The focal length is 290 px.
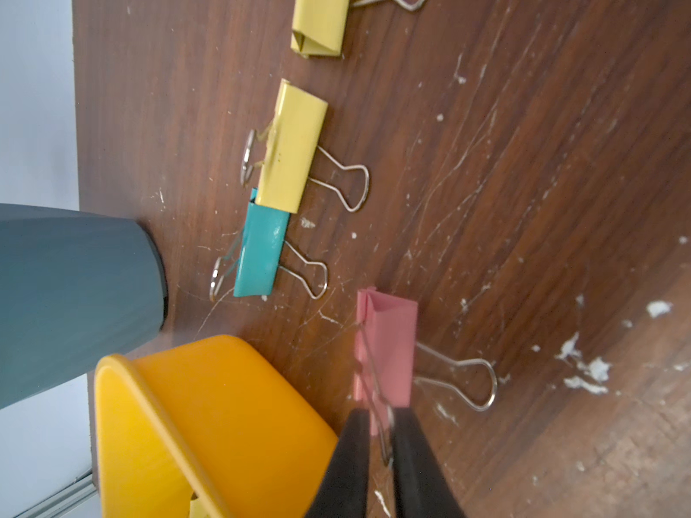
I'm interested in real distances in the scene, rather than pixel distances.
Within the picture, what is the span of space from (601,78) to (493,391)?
0.332 ft

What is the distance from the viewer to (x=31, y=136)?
0.345m

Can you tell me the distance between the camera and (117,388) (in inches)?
7.14

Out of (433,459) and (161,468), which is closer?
(433,459)

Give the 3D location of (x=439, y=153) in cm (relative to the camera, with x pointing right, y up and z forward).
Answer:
(3.6, 3.7, 10.8)

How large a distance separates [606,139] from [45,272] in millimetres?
289

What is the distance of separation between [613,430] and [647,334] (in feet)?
0.103

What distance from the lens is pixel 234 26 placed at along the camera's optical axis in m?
0.172

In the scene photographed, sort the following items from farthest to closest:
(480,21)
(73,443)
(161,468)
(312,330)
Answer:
(73,443), (161,468), (312,330), (480,21)

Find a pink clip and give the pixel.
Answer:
(389, 345)

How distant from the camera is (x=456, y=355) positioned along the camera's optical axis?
114mm

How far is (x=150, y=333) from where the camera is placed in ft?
0.892

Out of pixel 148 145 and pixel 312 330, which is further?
pixel 148 145

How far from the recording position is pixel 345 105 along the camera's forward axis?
0.432 feet

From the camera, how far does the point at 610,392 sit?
0.084 m

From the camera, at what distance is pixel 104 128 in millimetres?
310

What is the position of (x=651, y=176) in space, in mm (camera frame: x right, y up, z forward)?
(84, 21, 73)

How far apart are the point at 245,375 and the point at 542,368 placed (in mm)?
141

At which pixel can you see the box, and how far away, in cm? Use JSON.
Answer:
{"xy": [218, 403], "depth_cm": 14.1}
